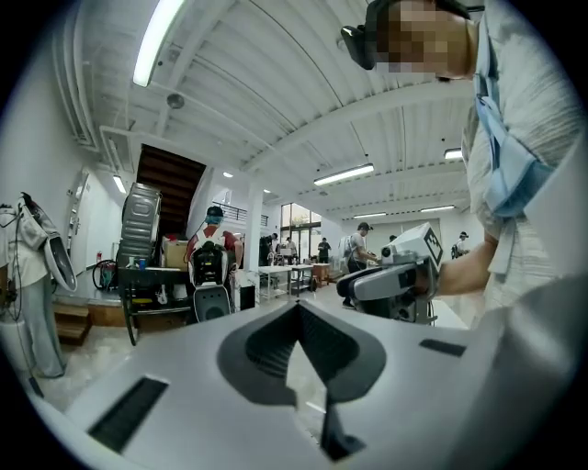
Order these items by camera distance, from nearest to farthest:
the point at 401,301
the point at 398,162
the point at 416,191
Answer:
the point at 401,301, the point at 398,162, the point at 416,191

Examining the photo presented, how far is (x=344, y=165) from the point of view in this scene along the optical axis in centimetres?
258.8

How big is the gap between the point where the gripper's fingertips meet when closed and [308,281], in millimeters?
4364

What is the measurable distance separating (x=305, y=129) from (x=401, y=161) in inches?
78.79

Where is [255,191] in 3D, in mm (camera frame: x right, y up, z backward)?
(-814, 905, -2814)

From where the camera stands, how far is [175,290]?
1.699 metres

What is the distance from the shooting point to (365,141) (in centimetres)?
187.3

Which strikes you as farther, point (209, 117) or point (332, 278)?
point (332, 278)

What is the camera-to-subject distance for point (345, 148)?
6.856 feet

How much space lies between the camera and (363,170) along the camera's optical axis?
2.151 metres

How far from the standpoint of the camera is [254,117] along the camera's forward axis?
1.533m

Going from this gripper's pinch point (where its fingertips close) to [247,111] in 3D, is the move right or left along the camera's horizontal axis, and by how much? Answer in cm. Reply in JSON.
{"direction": "left", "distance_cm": 61.9}

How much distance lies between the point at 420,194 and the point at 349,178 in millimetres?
2541

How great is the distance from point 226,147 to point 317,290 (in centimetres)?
431.4

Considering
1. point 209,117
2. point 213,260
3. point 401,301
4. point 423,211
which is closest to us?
point 401,301

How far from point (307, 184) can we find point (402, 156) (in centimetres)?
225.3

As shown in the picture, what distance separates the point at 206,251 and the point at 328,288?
13.324ft

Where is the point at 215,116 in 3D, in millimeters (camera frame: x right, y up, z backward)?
(-1078, 1617, -1401)

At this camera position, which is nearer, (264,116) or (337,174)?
(264,116)

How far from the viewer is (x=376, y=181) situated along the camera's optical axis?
2826mm

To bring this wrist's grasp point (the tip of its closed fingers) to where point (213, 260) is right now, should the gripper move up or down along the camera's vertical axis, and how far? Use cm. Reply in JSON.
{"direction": "down", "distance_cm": 18.4}

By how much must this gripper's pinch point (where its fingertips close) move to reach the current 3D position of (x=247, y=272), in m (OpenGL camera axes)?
(-0.737, -0.545, -1.955)

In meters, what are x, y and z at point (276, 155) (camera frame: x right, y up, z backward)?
(-0.302, 1.304, -2.113)

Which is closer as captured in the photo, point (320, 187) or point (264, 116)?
point (264, 116)

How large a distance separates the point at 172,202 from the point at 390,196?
603.1 centimetres

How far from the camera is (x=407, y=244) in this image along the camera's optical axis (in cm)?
19.2

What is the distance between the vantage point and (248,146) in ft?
6.946
